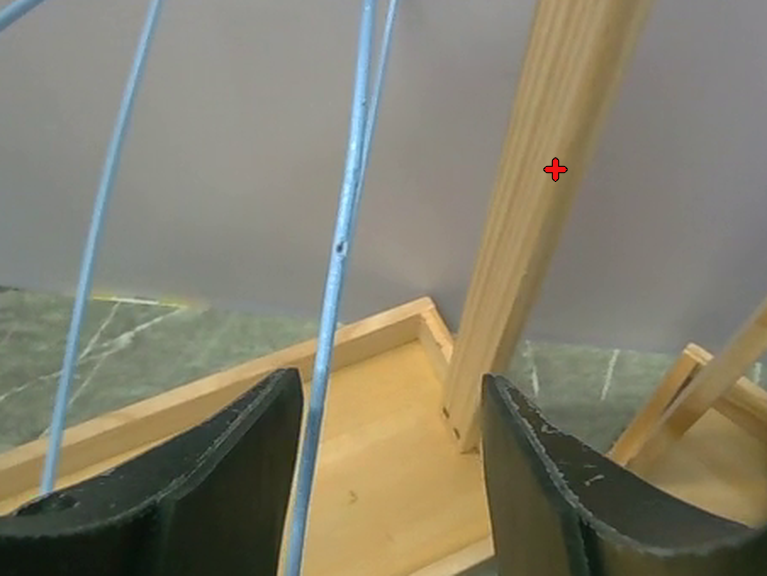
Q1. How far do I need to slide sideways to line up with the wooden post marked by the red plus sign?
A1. Measured left/right from the fingertips, the wooden post marked by the red plus sign sits 6.7 centimetres right.

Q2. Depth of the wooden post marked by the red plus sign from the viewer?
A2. From the lens, the wooden post marked by the red plus sign is about 30.4 centimetres away.

